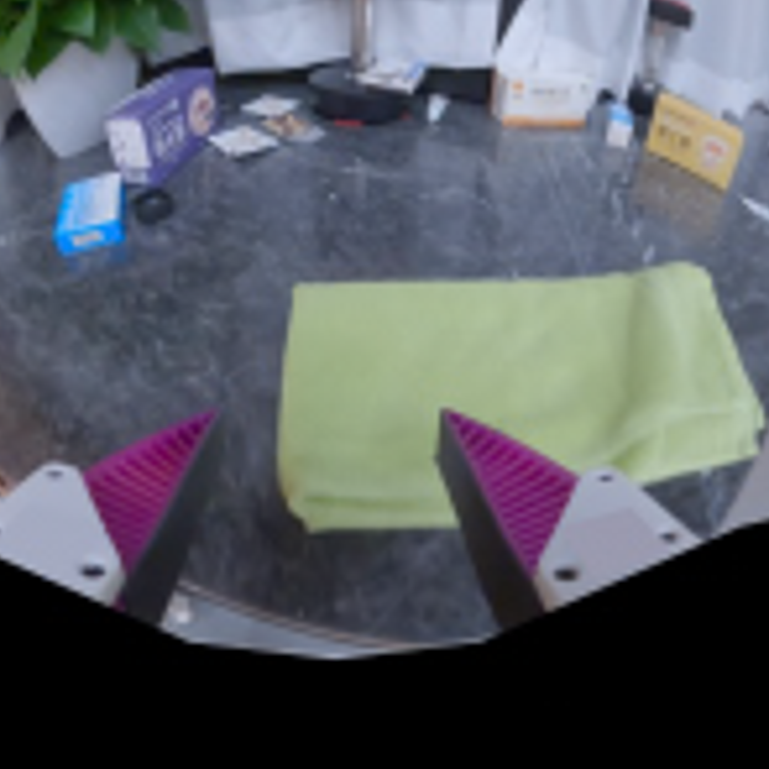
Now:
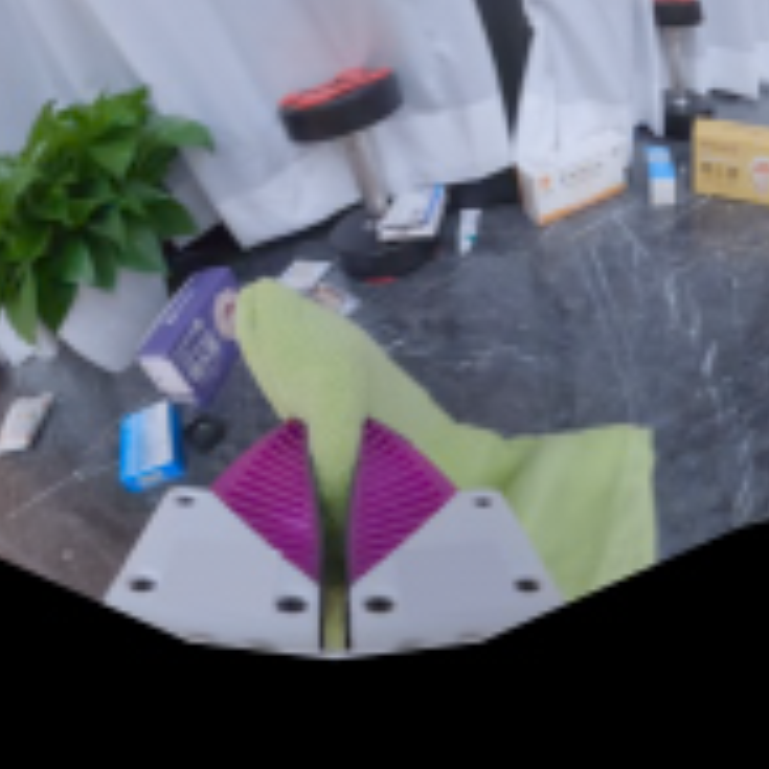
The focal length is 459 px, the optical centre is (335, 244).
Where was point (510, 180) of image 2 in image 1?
[484, 80]
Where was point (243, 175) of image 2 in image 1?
[246, 0]
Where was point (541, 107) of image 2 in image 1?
[530, 29]
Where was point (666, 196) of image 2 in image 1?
[621, 140]
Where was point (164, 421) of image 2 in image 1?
[114, 187]
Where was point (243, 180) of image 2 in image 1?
[244, 5]
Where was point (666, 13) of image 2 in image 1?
[660, 8]
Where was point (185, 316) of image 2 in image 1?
[165, 93]
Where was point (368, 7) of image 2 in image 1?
out of view
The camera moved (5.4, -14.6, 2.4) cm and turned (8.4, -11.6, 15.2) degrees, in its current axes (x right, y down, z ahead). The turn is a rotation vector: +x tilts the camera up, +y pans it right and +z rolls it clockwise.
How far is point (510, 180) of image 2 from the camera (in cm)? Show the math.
Match in image 1: (484, 80)
Lens distortion: too large to triangulate
Depth by eye ≈ 65.1 cm
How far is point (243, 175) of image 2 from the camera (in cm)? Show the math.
Match in image 1: (246, 0)
Lens distortion: too large to triangulate
Depth by eye ≈ 68.7 cm
